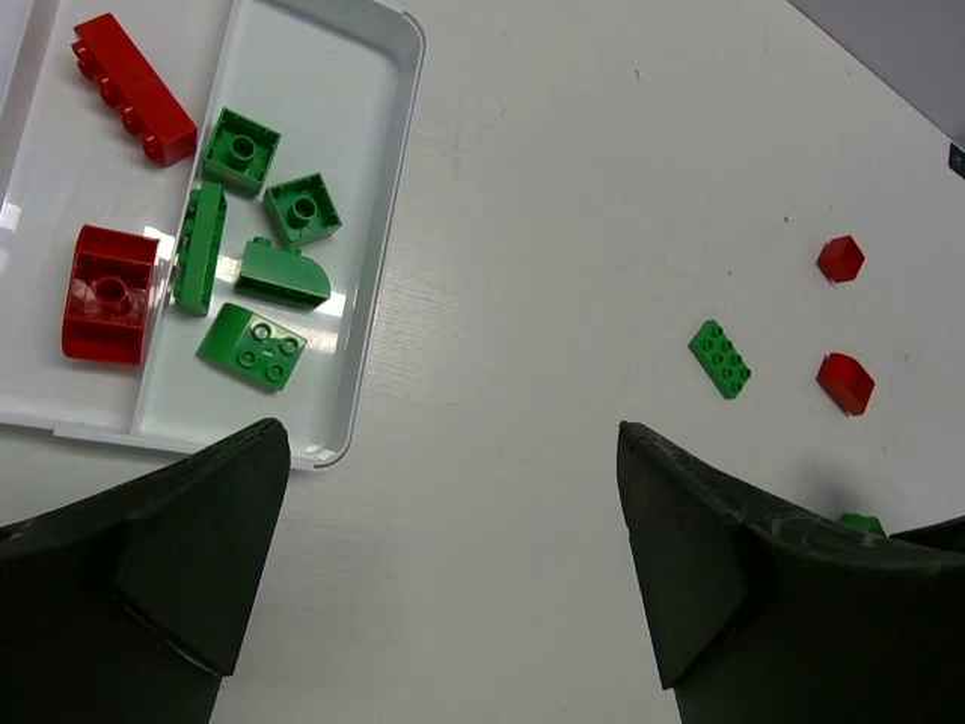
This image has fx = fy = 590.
Which direction, right or left, gets the white tray at pixel 323,71 over to the small green brick at pixel 712,347? right
Does the small green brick at pixel 712,347 need to move down or up in the image so that it reaches the white tray at pixel 323,71? up
